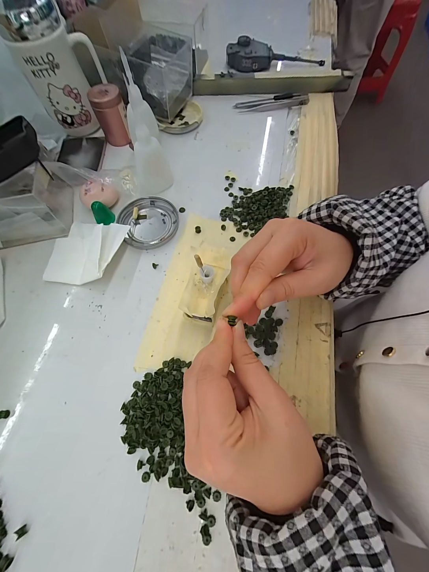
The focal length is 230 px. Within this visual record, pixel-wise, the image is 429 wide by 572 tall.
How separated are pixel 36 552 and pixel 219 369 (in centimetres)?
22.1

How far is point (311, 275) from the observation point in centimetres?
17.5

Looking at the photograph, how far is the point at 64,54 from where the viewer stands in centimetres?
29.7

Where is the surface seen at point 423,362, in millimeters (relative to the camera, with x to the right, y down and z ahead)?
(158, 58, 171)

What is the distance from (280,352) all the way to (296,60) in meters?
0.561

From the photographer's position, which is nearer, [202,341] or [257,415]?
[257,415]

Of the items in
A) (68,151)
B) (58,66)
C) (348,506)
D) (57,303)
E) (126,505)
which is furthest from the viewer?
(68,151)

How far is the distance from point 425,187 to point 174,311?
34.4 centimetres

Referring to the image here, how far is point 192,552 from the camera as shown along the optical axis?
7.00 inches

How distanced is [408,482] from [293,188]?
0.316 metres

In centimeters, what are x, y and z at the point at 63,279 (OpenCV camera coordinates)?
(-17.9, -0.8, 26.8)

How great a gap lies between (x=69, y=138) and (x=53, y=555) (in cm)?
50.6

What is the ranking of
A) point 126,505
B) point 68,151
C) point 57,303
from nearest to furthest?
point 126,505 → point 57,303 → point 68,151

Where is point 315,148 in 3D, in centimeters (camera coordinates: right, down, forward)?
(15.6, -21.3, 34.9)

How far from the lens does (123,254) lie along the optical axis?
0.281 metres

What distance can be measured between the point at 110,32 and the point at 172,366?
0.579 m

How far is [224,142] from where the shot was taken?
0.363m

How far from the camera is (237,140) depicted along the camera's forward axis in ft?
1.200

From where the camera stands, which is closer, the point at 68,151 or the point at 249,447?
the point at 249,447

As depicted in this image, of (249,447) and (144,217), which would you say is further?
(144,217)

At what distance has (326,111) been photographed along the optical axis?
1.266 ft

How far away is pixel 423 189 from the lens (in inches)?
11.06

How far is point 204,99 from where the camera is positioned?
0.405m
